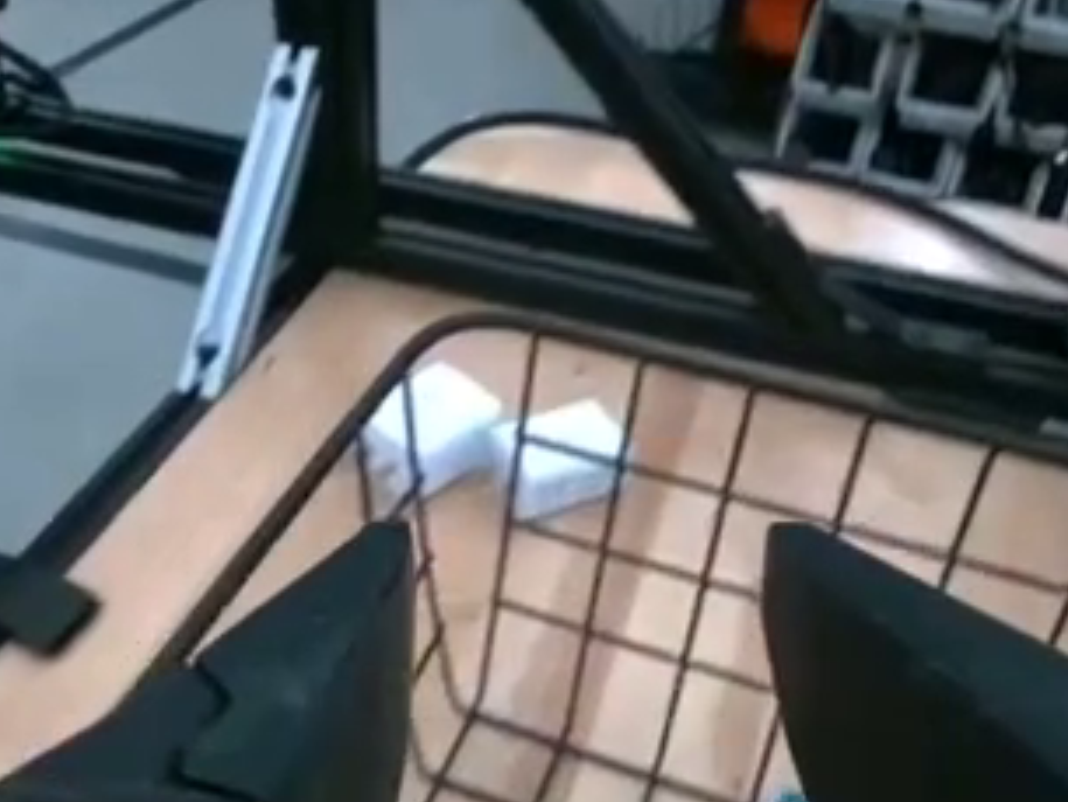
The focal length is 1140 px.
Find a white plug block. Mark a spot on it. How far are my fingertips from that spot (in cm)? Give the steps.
Where the fingertips would meet: pixel (582, 566), depth ≈ 10.9 cm
White plug block: pixel (453, 415), depth ≈ 43.8 cm
Forward = object depth − fingertip depth = 43.8 − 10.9 = 32.9 cm
Right of the fingertips ≈ -1.8 cm
Down from the fingertips ≈ -0.2 cm
Total distance = √(forward² + right² + down²) = √(32.9² + (-1.8)² + (-0.2)²) = 32.9 cm
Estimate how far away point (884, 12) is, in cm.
184.3
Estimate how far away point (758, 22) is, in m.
2.265
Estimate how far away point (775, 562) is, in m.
0.101
